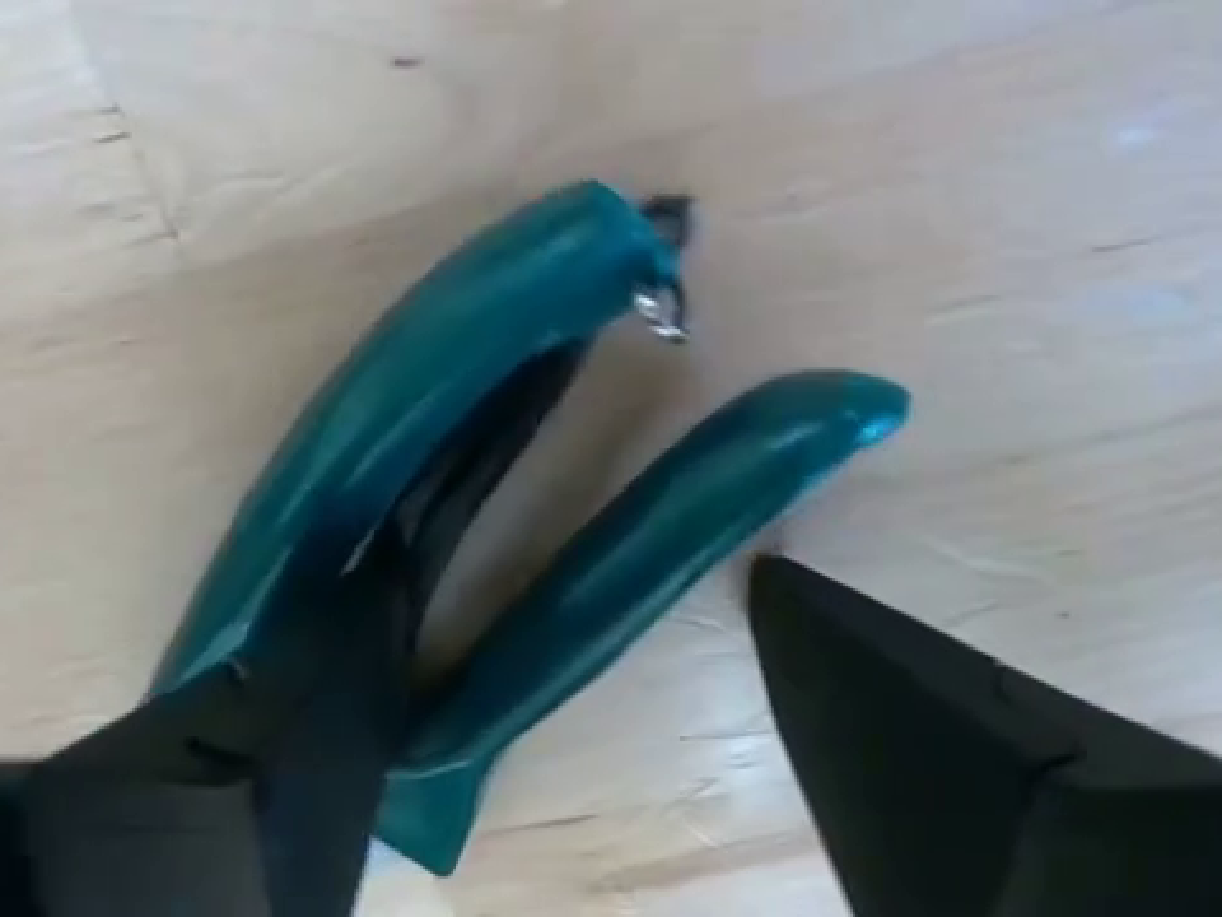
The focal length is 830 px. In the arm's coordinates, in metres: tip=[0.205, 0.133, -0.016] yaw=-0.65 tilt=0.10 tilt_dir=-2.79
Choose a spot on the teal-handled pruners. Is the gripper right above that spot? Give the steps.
Teal-handled pruners: at (464, 510)
Spot straight below the gripper: (594, 595)
Gap right in the picture ≈ -0.017 m
Gap up in the picture ≈ 0.016 m
Picture right, in the arm's axes = (cos(yaw), sin(yaw)) = (cos(-0.65), sin(-0.65)) = (0.796, -0.605)
Picture up, in the arm's axes = (-sin(yaw), cos(yaw)) = (0.605, 0.796)
Move = gap right × picture right + gap up × picture up = -0.017 × (0.796, -0.605) + 0.016 × (0.605, 0.796) = (-0.004, 0.023) m
New position = tip + move = (0.205, 0.133) + (-0.004, 0.023) = (0.201, 0.156) m
Length of the move = √((-0.004)² + 0.023²) = 0.023 m
Lined up (within 0.02 m)? 0.023 ≥ 0.02, so no
